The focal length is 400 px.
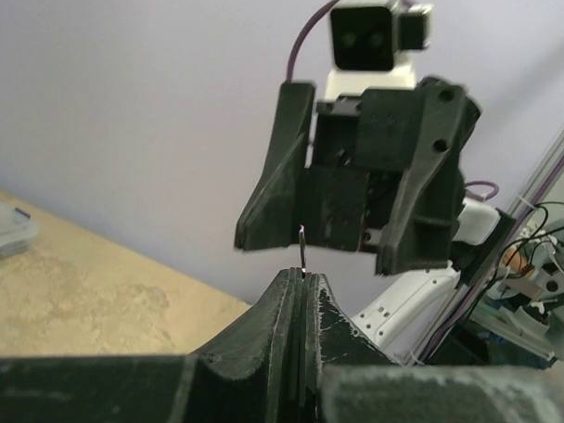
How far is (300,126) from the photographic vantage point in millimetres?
228

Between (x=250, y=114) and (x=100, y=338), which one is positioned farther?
(x=250, y=114)

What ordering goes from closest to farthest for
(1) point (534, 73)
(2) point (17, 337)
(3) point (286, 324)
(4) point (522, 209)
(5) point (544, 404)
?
(5) point (544, 404)
(3) point (286, 324)
(2) point (17, 337)
(1) point (534, 73)
(4) point (522, 209)

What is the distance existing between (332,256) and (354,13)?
0.590 metres

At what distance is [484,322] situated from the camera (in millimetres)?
1204

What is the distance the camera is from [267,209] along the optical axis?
19.0 cm

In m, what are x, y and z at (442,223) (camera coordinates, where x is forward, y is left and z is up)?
(0.203, -0.085, -0.006)

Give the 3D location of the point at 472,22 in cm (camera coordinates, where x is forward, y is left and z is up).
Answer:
(62.7, -31.5, 31.3)

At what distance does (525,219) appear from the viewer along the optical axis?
697 mm

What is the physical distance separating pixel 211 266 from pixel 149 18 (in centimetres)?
45.7

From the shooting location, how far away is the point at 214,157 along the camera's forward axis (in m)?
0.746

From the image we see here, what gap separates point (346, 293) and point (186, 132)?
439mm

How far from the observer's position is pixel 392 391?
0.101 ft

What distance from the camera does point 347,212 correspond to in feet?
0.765

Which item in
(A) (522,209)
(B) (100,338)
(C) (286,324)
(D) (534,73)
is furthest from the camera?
(A) (522,209)

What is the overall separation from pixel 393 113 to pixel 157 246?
67.4 centimetres

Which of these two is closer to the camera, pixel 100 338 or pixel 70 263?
pixel 100 338

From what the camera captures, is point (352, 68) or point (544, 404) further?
point (352, 68)

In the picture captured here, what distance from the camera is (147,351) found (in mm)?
573

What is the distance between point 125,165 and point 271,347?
75.6cm

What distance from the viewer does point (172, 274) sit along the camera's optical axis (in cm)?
76.3

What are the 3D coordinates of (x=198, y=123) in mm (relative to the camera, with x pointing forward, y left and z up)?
(731, 145, 156)

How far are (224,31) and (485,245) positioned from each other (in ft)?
1.752
